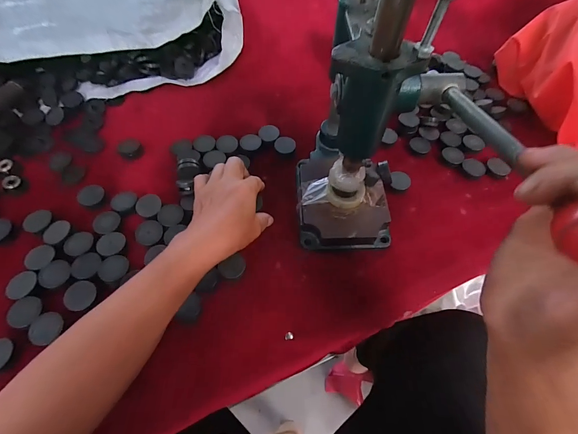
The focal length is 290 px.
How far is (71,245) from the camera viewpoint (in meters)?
0.359

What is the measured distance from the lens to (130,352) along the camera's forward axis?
0.837 feet

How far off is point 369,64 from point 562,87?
0.395m

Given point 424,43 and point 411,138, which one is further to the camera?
point 411,138

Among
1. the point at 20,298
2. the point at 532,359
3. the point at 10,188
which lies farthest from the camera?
the point at 10,188

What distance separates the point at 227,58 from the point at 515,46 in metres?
0.509

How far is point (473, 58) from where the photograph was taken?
0.618 meters

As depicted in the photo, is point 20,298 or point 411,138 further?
point 411,138

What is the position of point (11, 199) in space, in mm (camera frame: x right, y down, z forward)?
(-369, -23, 392)

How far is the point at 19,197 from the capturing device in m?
0.396

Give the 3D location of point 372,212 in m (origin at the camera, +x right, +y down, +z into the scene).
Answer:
(0.108, -0.006, 0.378)

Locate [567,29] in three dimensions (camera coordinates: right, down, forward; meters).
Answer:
(0.442, -0.297, 0.466)

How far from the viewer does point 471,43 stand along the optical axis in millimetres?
640

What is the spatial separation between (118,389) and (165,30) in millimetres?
512

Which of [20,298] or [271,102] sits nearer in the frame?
[20,298]

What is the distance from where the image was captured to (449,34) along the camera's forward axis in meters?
0.650

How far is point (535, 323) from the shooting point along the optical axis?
16.0cm

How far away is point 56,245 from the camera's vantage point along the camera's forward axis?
359 millimetres

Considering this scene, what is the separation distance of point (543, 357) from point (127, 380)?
0.311 meters

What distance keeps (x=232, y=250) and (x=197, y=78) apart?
375mm

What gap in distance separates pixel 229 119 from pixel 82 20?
26.2cm

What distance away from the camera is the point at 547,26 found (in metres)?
0.492

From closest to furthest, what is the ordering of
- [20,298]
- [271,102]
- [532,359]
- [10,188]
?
[532,359] → [20,298] → [10,188] → [271,102]
